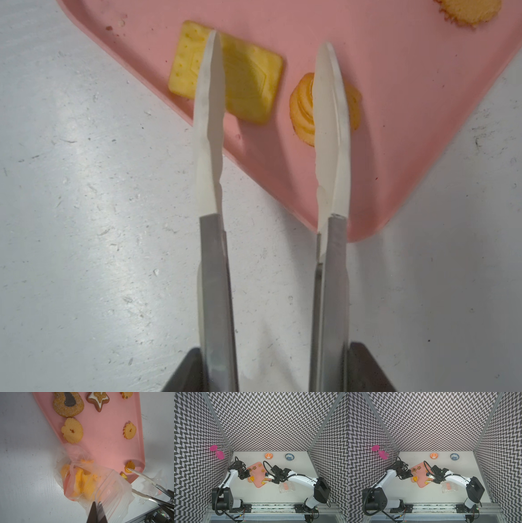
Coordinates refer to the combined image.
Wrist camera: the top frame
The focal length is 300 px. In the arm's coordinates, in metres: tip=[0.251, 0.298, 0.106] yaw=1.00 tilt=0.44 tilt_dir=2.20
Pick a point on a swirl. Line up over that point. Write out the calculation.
Swirl: at (301, 106)
Going straight down, the gripper lands at: (238, 273)
Offset right in the image: about 0.032 m
Offset up in the image: about 0.091 m
Image right, in the arm's axes = (cos(yaw), sin(yaw)) = (cos(1.00), sin(1.00)) = (0.540, 0.841)
Image up, in the arm's axes = (-sin(yaw), cos(yaw)) = (-0.841, 0.540)
Move = offset right * image right + offset up * image up = 0.032 * (0.540, 0.841) + 0.091 * (-0.841, 0.540) = (-0.059, 0.076) m
Target = tip + move = (0.251, 0.298) + (-0.059, 0.076) = (0.192, 0.374) m
Length of the move = sqrt((-0.059)^2 + 0.076^2) = 0.096 m
Lined up before moving (within 0.02 m)? 0.096 >= 0.02, so no
